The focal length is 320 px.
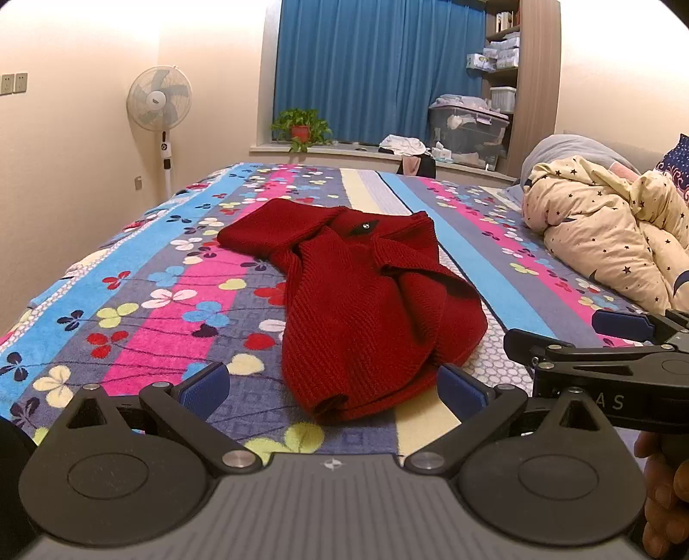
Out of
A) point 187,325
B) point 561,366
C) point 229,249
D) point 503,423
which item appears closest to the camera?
point 503,423

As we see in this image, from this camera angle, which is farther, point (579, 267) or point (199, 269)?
point (579, 267)

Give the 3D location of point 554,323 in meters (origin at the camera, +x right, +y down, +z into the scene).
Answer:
(0.394, 0.063, 0.478)

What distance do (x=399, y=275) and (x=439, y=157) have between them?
2017 millimetres

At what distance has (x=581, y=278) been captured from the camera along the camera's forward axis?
71.1cm

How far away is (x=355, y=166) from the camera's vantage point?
212.2 cm

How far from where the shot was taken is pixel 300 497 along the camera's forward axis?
0.162 ft

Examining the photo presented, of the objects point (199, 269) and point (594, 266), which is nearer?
point (199, 269)

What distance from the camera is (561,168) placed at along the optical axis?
0.785 metres

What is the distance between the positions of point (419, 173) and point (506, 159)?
78.3 centimetres

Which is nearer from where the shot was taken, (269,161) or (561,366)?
(561,366)

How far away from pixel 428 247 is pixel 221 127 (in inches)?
74.64

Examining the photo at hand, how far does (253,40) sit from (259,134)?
2.338ft

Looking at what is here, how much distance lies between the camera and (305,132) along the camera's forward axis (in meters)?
2.142

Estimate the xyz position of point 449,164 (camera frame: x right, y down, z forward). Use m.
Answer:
(0.828, -0.898, 2.107)

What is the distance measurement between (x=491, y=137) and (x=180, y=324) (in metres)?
2.452

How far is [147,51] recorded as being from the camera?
1.465 meters

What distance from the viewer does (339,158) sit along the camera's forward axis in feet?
6.882

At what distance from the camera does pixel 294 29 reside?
2.078 m

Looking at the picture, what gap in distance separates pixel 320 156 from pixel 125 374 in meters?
2.048

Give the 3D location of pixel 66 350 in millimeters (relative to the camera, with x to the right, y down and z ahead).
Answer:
(-351, 82, 303)

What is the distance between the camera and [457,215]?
1.090 metres

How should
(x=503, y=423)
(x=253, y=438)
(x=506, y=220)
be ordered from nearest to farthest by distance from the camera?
(x=503, y=423) < (x=253, y=438) < (x=506, y=220)
